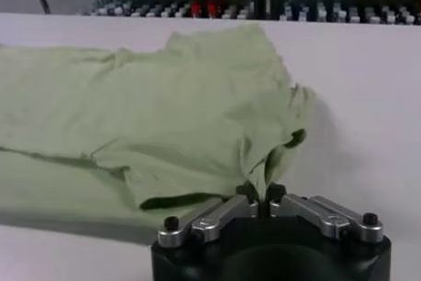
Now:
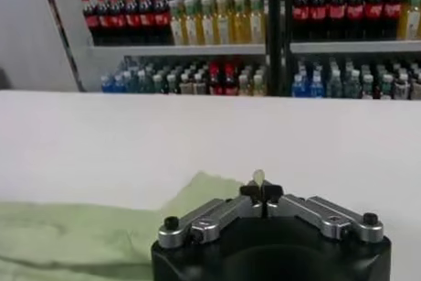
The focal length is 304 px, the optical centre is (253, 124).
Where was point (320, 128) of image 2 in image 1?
[297, 47]
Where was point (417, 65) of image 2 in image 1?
[406, 8]
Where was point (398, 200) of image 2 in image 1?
[368, 107]
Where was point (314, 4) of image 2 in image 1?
out of view
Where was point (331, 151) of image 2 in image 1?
[306, 66]
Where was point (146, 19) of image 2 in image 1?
out of view
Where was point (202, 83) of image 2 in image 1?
hidden
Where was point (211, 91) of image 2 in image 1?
hidden
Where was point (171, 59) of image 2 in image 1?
out of view
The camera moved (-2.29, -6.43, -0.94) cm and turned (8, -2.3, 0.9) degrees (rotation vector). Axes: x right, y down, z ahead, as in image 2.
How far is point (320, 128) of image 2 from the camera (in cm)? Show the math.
Same point in image 1: (297, 47)
Lens distortion: small
Corrected for the turn = (297, 47) rotated by (-8, 2.3, -0.9) degrees = (307, 90)
Shift in y = 90 - 128 = -38 px
Pixels from centre = 90 - 124 = -34 px
Depth = (focal length × move down - pixels from centre × move ahead) / shift = (304 × (-6.43) - (-34) × (-0.94)) / (-38) = (-1954.72 - 31.96) / (-38) = -1986.68 / (-38) = 52.3 cm
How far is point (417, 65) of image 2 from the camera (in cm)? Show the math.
Same point in image 1: (406, 8)
Lens distortion: small
Corrected for the turn = (406, 8) rotated by (-8, 2.3, -0.9) degrees = (413, 50)
Shift in y = 50 - 65 = -15 px
Pixels from centre = 50 - 124 = -74 px
Depth = (focal length × move down - pixels from centre × move ahead) / shift = (304 × (-6.43) - (-74) × (-0.94)) / (-15) = (-1954.72 - 69.56) / (-15) = -2024.28 / (-15) = 135.0 cm
